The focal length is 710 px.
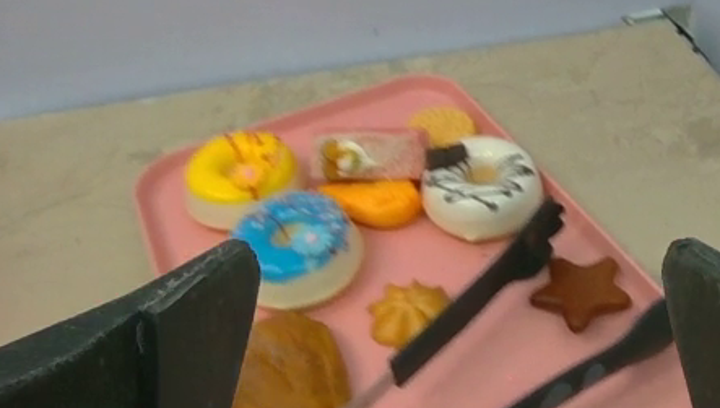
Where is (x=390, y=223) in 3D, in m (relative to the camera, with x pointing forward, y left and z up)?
(0.400, -0.018, -0.011)

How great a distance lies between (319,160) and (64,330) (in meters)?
0.31

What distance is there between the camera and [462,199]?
37.4 centimetres

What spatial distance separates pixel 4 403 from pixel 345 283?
29.1 centimetres

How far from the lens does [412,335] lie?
1.117 feet

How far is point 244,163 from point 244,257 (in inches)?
10.89

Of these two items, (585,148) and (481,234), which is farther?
(585,148)

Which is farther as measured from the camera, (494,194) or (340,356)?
(494,194)

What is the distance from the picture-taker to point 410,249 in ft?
1.28

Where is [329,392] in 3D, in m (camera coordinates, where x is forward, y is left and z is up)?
(0.318, 0.012, -0.082)

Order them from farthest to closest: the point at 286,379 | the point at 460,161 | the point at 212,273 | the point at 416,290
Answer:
the point at 460,161 > the point at 416,290 > the point at 286,379 > the point at 212,273

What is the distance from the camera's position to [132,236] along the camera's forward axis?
43.5 cm

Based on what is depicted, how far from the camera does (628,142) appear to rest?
43.7cm

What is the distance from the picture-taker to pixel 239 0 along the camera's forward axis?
0.54 meters

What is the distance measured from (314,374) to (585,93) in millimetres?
286

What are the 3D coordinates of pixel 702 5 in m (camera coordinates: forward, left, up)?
(0.557, -0.290, 0.168)

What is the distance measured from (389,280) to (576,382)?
12.2 cm

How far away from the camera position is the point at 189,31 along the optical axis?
0.55m

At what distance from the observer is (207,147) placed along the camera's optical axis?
438 mm

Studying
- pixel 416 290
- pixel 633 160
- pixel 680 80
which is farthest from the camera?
pixel 680 80

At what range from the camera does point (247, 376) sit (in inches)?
12.72

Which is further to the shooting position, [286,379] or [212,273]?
[286,379]

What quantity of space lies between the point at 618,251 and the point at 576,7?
28.7 centimetres
